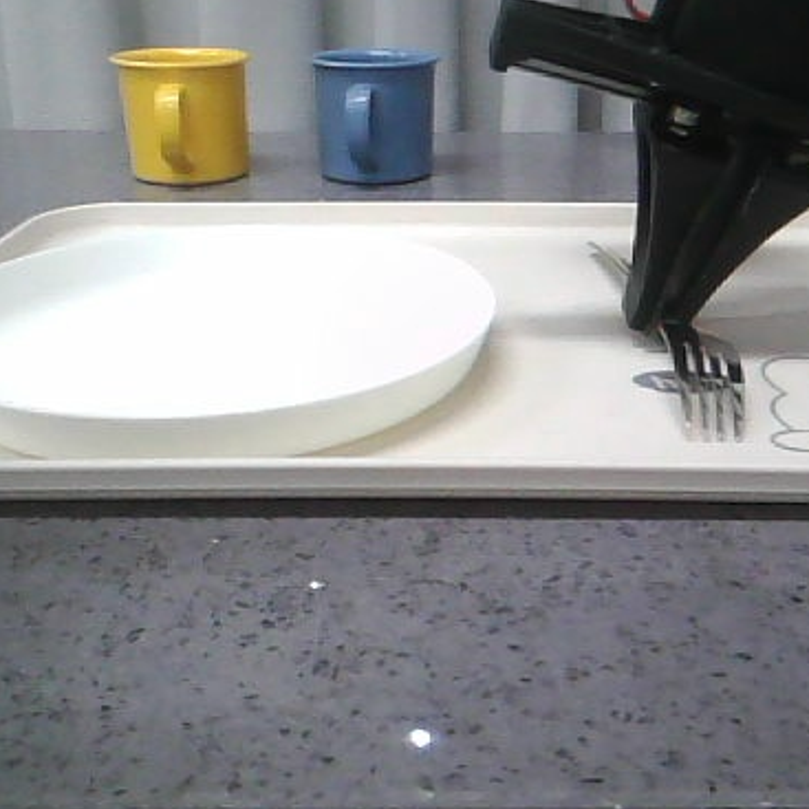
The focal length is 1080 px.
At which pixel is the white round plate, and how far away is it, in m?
(20, 336), 0.381 m
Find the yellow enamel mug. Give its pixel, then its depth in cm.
(186, 109), 58.9 cm
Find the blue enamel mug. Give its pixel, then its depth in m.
(375, 106), 0.594 m
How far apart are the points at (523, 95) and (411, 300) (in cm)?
40.3
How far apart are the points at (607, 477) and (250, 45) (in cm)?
58.3
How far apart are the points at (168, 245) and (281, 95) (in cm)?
37.5
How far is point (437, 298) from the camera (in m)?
0.401
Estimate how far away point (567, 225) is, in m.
0.505
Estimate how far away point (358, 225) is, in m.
0.507
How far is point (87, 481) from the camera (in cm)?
26.7
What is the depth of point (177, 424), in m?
0.270
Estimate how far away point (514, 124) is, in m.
0.774
